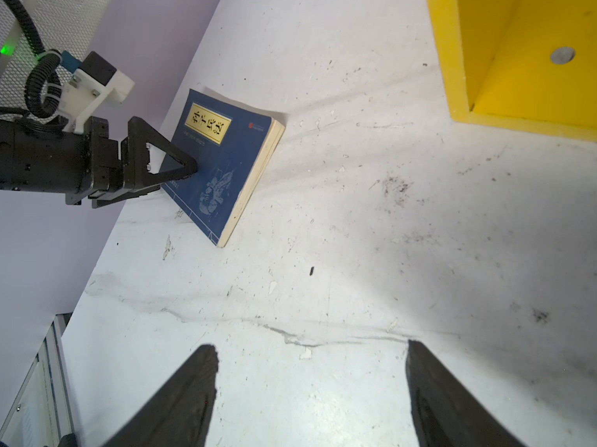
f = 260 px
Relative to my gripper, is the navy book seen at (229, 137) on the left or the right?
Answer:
left
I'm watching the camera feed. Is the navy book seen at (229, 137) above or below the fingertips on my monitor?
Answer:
above
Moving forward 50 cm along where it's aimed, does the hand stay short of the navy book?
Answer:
no
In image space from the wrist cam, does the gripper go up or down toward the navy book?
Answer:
up
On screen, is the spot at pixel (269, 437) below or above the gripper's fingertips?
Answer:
below
